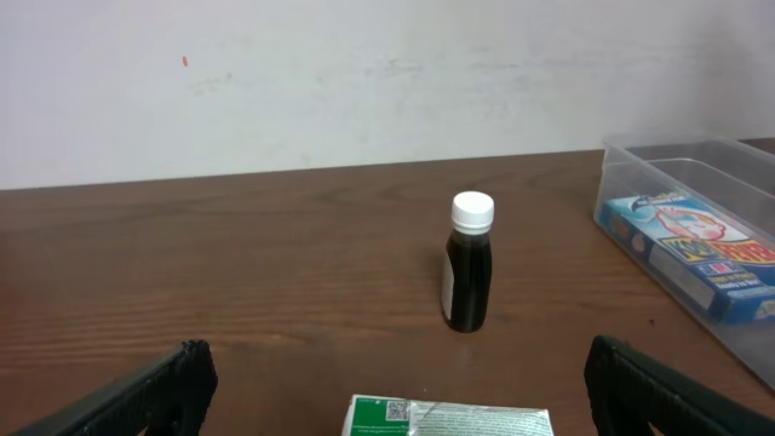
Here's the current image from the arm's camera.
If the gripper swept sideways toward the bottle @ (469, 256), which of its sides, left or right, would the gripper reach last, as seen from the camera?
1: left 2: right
2: right
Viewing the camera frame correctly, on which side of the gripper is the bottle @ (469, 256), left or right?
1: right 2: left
1: right
